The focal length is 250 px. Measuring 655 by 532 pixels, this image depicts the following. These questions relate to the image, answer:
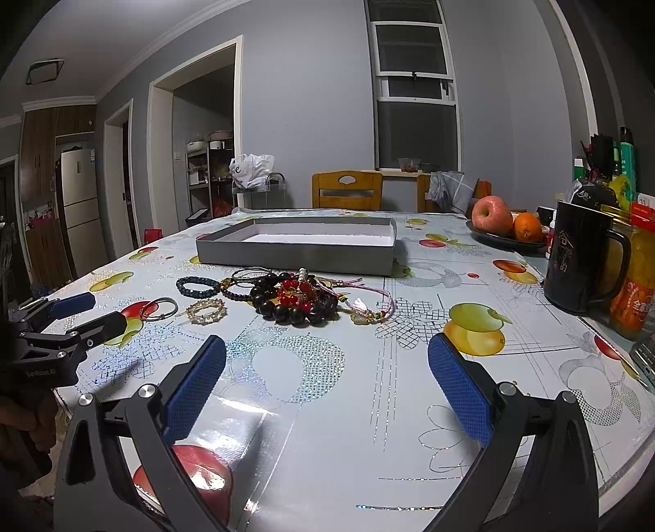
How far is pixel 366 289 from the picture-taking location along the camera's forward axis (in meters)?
0.269

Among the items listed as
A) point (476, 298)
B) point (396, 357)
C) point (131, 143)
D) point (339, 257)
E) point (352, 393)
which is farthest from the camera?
point (131, 143)

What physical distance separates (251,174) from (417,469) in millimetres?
1502

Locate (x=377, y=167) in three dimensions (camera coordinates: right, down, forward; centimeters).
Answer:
(31.9, -61.7, 142.7)

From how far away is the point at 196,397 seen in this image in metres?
0.076

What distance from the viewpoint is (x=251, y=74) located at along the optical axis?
4.407 ft

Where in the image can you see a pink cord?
[368,293]

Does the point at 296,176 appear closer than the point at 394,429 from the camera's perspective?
No

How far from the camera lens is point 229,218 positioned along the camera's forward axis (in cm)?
77.5

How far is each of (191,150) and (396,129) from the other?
7.027 ft

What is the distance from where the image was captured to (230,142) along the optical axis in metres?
2.529

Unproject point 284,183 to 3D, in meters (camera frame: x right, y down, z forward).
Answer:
(-0.249, -0.527, 1.493)

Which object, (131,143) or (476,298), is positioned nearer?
(476,298)

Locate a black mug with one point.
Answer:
(581,262)

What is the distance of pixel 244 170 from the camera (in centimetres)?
134.9

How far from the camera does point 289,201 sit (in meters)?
1.619

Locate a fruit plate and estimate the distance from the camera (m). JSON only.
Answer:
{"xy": [508, 242], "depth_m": 0.377}

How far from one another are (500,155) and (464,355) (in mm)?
1550

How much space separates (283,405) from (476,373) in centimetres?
10.2

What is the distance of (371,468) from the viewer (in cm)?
8.7
